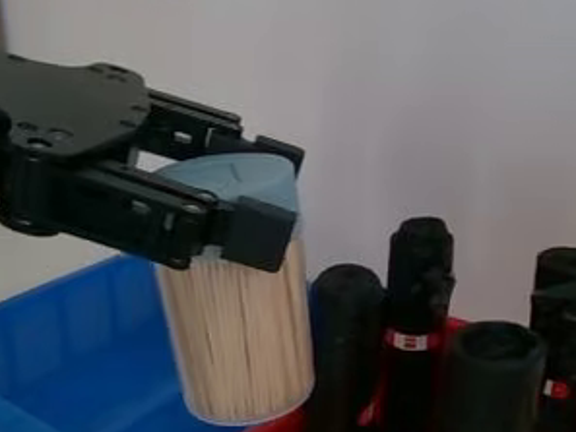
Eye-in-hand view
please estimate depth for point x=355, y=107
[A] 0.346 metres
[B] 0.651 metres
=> [B] 0.651 metres
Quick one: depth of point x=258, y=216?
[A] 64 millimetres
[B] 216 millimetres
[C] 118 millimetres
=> [B] 216 millimetres
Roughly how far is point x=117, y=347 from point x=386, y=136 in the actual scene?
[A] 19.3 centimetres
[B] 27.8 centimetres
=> [B] 27.8 centimetres
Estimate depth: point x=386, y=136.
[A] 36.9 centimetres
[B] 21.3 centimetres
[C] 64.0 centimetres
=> [C] 64.0 centimetres
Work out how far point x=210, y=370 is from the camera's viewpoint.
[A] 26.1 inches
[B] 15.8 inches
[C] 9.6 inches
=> [C] 9.6 inches
